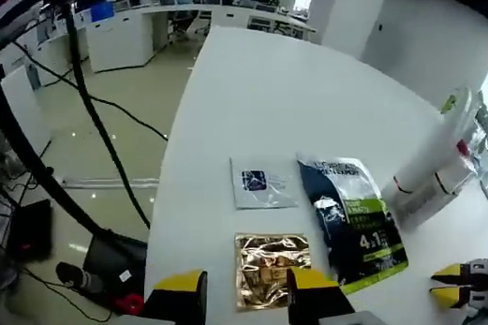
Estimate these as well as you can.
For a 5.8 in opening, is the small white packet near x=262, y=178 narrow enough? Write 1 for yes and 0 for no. 1
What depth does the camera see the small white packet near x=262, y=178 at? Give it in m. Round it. approximately 0.19 m
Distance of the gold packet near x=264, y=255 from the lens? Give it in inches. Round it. approximately 6 in
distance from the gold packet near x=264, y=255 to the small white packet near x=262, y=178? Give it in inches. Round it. approximately 3 in
